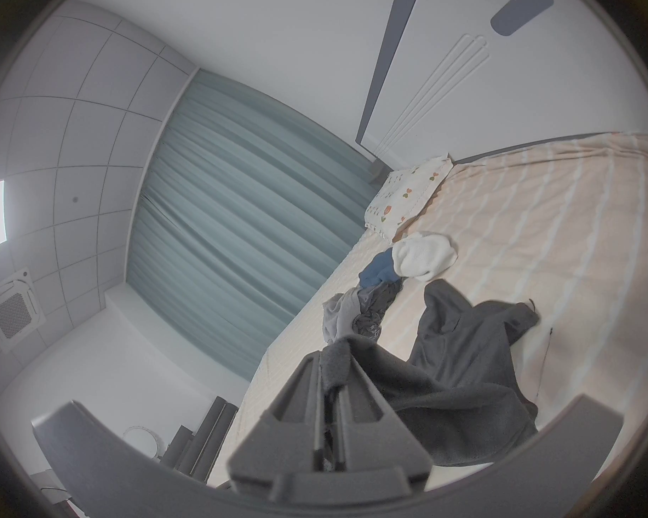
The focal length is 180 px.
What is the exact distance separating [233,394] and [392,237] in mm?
3013

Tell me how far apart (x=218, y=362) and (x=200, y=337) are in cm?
51.1

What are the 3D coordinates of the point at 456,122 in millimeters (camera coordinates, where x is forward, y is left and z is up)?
(388, -394, 402)

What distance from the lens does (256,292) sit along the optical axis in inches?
76.40

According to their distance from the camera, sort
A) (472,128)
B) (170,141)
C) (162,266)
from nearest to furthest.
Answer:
(472,128)
(170,141)
(162,266)

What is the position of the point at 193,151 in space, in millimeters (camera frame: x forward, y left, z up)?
(1515, 1397, 1149)

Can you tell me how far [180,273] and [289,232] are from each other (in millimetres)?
1596

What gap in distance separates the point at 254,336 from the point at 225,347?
60.2cm

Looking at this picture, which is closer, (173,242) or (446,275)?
(446,275)

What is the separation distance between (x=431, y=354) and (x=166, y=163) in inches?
106.77

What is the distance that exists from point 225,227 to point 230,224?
0.064 m

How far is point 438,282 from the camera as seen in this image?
1.193 feet

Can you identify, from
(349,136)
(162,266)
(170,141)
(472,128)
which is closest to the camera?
(472,128)

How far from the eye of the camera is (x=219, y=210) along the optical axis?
5.566 feet

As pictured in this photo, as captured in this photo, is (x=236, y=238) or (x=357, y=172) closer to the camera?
(x=357, y=172)

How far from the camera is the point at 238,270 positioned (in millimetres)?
1882

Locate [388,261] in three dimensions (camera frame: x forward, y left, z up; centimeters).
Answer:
(48.9, -17.8, -0.7)

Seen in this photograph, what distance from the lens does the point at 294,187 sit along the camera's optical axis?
158.8 cm

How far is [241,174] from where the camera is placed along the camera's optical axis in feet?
5.169

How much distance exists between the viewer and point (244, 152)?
1514 millimetres

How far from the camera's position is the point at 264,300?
1960 mm

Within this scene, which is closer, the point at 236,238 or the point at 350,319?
the point at 350,319

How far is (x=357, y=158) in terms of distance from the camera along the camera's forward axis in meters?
1.478
